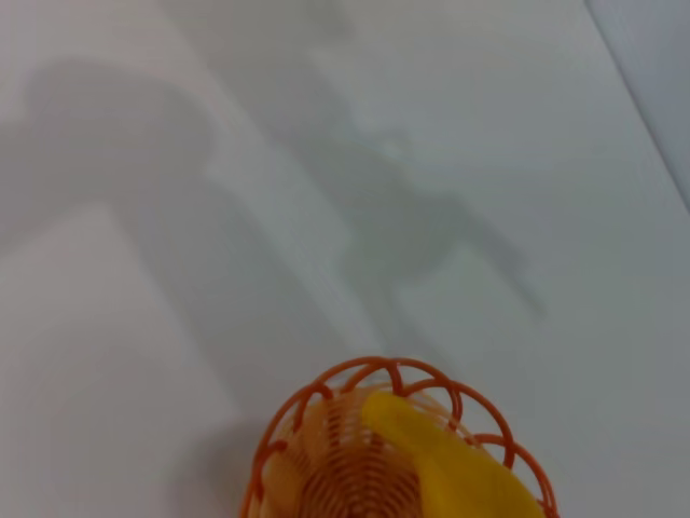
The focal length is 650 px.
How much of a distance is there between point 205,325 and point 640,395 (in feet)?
0.770

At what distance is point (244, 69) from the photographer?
0.362 meters

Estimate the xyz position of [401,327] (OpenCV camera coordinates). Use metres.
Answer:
(0.024, 0.032, 0.313)

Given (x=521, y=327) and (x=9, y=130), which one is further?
(x=521, y=327)

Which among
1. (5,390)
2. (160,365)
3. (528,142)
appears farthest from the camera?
(528,142)

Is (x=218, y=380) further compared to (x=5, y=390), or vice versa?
(x=218, y=380)

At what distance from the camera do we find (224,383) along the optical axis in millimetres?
264

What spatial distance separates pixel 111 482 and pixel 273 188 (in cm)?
15.6

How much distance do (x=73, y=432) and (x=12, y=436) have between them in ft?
0.064

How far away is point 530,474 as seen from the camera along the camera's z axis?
299 millimetres

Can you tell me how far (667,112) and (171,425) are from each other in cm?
44.4

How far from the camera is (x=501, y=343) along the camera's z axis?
0.333 metres

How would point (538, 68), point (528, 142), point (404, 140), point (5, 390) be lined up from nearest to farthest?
point (5, 390) → point (404, 140) → point (528, 142) → point (538, 68)

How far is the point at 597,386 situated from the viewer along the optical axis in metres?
0.344

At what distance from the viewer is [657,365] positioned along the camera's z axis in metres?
0.370

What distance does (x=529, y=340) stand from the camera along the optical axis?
34.1 centimetres

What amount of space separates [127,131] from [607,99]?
14.20 inches

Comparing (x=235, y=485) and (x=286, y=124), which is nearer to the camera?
(x=235, y=485)

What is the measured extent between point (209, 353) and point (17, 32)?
18.4 cm

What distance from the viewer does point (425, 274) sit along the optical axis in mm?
337

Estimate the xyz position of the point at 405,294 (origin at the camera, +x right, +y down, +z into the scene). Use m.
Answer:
(0.027, 0.017, 0.325)

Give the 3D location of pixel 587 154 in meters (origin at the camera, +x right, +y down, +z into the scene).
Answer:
(0.162, -0.073, 0.452)

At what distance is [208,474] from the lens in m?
0.244
